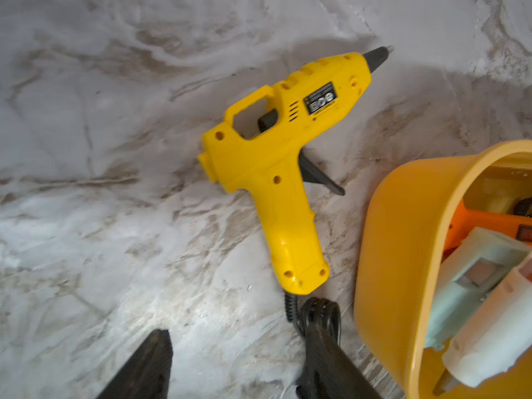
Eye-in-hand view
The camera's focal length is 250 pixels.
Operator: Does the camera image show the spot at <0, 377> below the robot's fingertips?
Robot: yes
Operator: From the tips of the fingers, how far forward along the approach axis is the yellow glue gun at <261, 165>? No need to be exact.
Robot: about 7 cm
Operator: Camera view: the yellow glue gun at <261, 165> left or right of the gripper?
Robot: right
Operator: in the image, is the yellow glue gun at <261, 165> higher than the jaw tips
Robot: yes
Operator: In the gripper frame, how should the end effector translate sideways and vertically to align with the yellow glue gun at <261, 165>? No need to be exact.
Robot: 1 cm to the right, then 4 cm up
